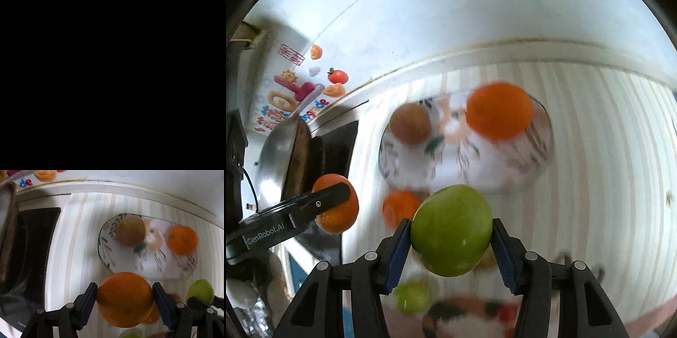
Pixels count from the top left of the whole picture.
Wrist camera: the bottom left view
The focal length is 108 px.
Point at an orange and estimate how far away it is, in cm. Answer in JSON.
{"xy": [182, 240], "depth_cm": 21.8}
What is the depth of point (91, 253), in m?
0.246
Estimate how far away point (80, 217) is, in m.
0.260
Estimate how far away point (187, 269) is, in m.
0.261
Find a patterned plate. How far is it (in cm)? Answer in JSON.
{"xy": [123, 262], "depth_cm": 24.5}
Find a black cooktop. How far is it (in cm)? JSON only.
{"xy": [31, 245], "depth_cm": 21.5}
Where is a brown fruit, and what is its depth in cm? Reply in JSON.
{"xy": [130, 231], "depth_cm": 21.0}
